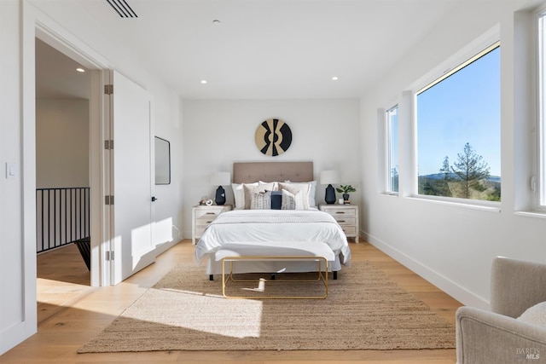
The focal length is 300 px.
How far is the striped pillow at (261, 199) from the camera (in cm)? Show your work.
Edges: (251, 200), (271, 200)
Physical size: about 31.7 cm
Size in the image = 271 - 251 = 20 px
Depth = focal length * physical size / size in the image = 300 * 31.7 / 20 = 475.5 cm
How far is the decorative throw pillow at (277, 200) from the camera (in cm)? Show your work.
Edges: (276, 190), (276, 209)
Physical size: about 30.9 cm
Size in the image = 209 - 190 = 19 px
Depth = focal length * physical size / size in the image = 300 * 30.9 / 19 = 487.9 cm
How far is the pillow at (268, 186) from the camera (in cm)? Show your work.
Edges: (258, 186), (279, 187)
Physical size: about 36.9 cm
Size in the image = sqrt((279 - 258)^2 + (187 - 186)^2) = 21 px
Depth = focal length * physical size / size in the image = 300 * 36.9 / 21 = 527.1 cm
